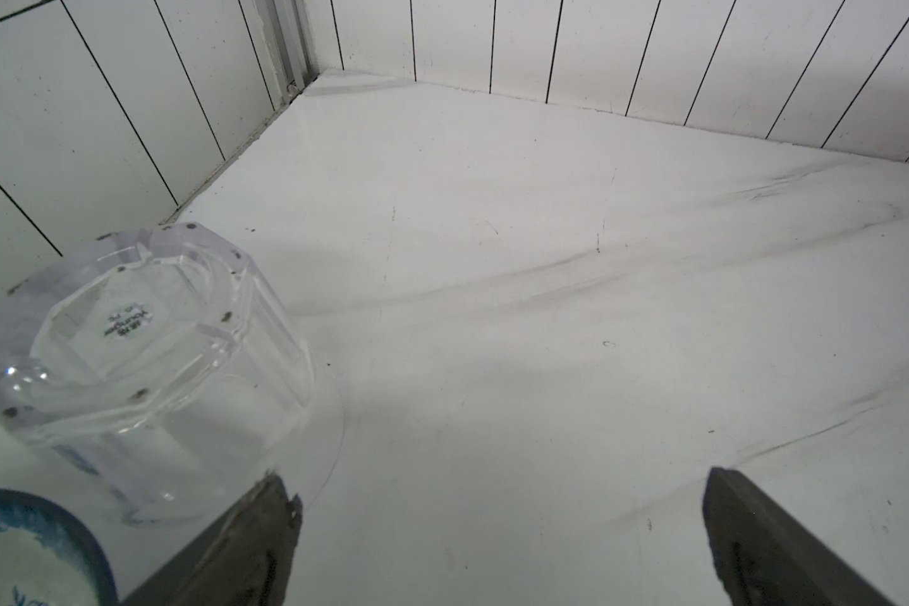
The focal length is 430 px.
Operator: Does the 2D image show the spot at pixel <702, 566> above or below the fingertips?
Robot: below
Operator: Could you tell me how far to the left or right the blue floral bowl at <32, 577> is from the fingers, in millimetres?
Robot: left by 134
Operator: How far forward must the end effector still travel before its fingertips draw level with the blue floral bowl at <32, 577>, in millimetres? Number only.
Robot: 8
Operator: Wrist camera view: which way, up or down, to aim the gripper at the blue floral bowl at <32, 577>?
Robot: down
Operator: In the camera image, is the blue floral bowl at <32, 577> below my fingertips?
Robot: yes
